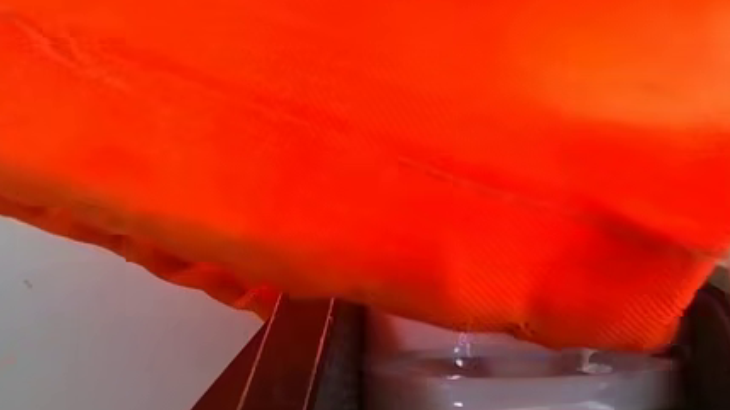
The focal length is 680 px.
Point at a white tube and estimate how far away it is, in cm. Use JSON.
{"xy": [521, 385], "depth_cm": 6.4}
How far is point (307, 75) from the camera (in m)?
0.07
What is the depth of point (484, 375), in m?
0.07
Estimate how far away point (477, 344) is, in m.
0.07
